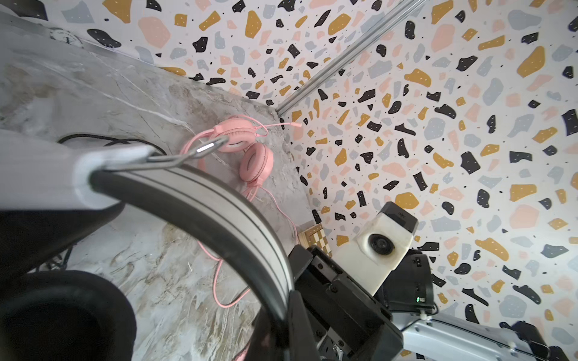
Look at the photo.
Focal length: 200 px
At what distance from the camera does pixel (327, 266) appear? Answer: 20.2 cm
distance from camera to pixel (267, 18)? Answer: 47.5 cm
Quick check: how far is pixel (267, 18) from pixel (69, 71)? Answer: 39.3 cm
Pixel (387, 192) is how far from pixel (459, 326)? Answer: 45.1 cm
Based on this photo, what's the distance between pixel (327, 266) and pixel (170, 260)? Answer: 28.2 cm
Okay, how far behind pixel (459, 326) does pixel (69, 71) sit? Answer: 4.8 cm
